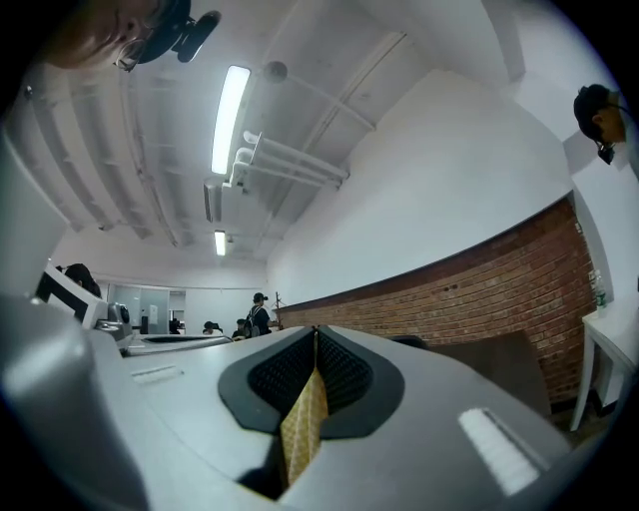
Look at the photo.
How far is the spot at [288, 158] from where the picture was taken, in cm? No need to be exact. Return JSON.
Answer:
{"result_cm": 178}
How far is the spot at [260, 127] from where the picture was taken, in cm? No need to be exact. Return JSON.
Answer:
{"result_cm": 140}
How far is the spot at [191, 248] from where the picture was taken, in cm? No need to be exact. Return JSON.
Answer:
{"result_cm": 374}
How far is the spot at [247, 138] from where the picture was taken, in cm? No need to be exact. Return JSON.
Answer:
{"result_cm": 114}
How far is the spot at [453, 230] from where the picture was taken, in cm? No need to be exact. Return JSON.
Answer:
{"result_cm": 84}
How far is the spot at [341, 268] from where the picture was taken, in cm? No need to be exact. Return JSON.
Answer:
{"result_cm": 181}
